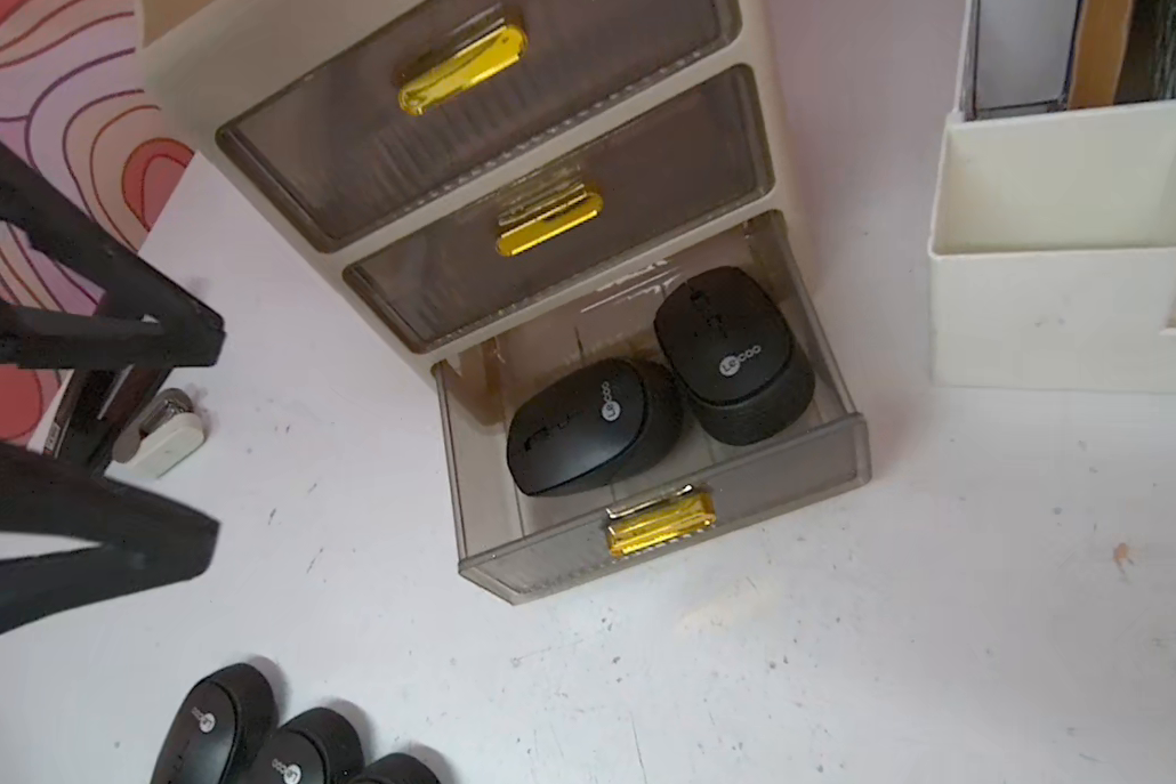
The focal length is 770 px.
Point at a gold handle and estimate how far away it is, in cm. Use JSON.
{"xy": [490, 51], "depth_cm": 28.7}
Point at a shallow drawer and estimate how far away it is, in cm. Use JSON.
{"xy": [536, 547], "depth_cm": 35.8}
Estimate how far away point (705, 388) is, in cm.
38.7
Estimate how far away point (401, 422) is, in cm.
51.0
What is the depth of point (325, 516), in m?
0.503
